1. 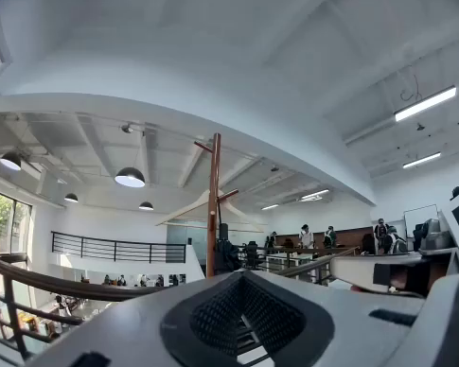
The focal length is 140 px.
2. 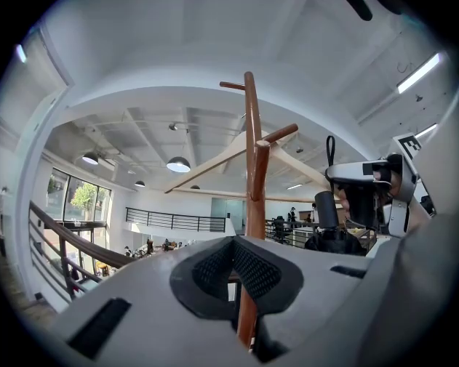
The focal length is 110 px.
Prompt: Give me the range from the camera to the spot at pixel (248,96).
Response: ~0.8 feet.

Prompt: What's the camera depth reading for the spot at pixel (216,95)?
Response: ~2.5 feet.

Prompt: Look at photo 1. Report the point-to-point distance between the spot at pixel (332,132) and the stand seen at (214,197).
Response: ~11.6 feet.

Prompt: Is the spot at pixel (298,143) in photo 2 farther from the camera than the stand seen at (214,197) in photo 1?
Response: Yes.

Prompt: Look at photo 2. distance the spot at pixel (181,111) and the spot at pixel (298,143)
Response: ~12.3 feet.

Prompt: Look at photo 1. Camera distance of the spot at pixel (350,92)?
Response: ~6.8 feet.

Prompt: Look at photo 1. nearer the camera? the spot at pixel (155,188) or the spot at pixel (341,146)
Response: The spot at pixel (341,146).

